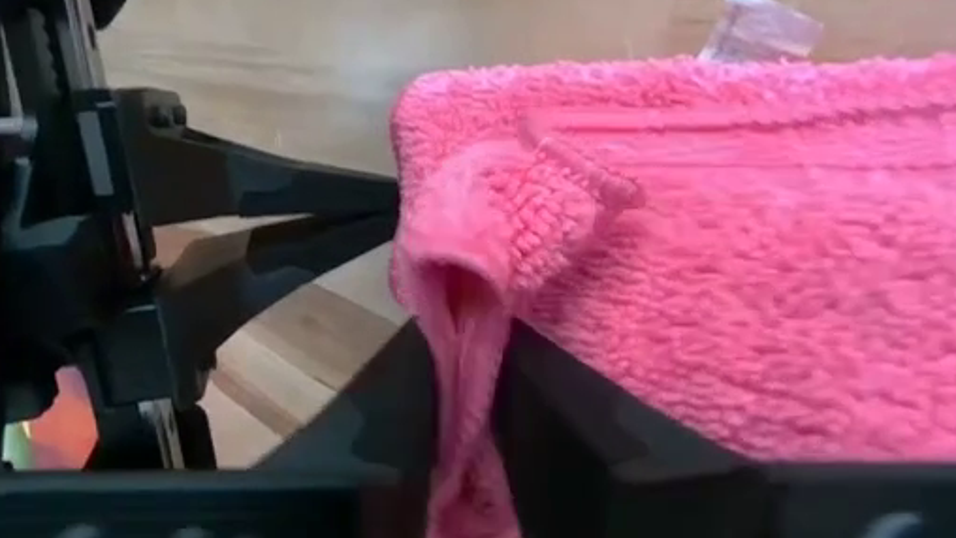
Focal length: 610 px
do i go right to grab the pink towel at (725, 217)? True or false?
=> True
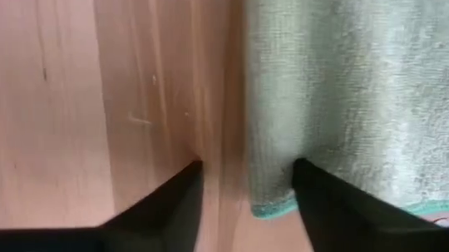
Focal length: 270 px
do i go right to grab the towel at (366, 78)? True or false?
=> True
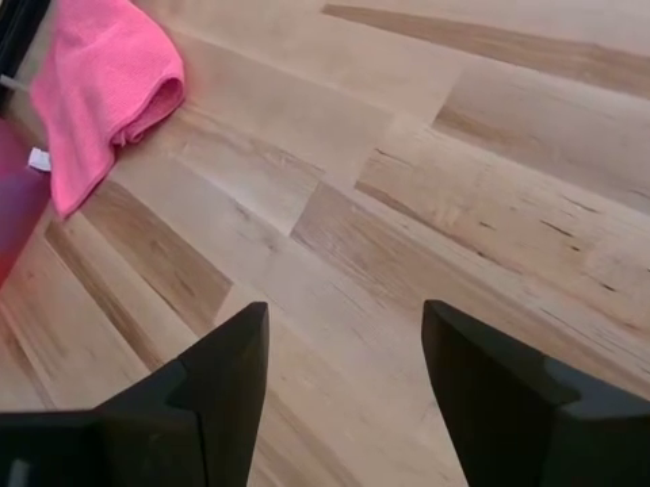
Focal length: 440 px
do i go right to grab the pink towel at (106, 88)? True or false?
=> False
